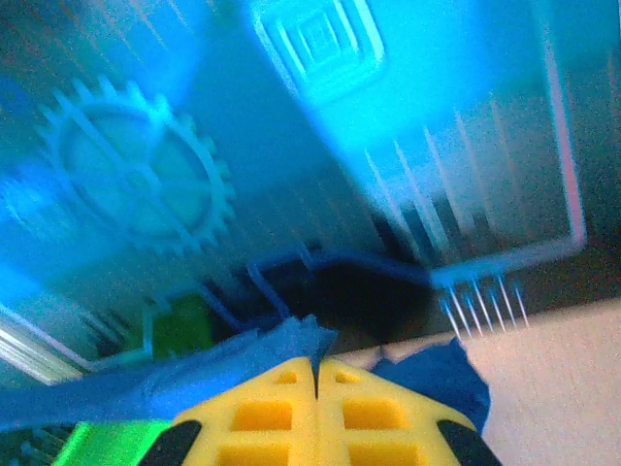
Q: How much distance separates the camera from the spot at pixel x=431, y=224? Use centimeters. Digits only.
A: 53.0
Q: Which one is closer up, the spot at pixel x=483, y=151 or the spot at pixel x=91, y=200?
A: spot at pixel x=483, y=151
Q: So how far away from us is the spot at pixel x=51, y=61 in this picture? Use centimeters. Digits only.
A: 45.2
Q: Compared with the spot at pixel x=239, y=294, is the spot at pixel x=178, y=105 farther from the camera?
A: no
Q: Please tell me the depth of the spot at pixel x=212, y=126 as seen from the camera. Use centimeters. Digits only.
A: 47.9
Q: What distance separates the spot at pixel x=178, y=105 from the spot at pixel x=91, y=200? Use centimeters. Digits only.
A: 23.9
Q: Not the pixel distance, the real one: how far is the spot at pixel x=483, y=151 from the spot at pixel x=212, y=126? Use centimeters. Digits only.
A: 33.3
